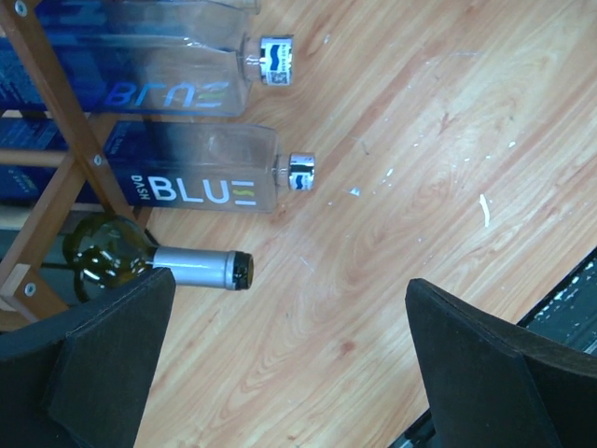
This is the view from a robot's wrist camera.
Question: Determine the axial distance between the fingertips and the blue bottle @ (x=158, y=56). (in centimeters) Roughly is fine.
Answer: about 17 centimetres

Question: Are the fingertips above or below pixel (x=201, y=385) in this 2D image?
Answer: above

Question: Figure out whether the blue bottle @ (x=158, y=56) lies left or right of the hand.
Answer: left

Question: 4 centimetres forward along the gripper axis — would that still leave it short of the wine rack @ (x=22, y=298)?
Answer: no

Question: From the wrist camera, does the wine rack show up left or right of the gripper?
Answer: left

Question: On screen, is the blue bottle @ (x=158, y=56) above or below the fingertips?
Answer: above

